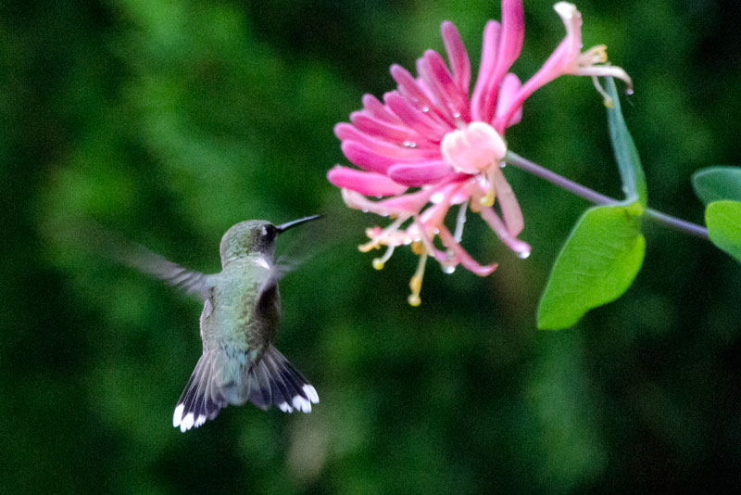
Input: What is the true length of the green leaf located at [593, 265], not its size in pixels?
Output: 44 mm
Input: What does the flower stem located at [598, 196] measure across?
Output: 3 mm
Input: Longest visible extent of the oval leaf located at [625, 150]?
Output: 38 mm
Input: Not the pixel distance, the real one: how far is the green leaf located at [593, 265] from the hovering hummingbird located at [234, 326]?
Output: 142 mm
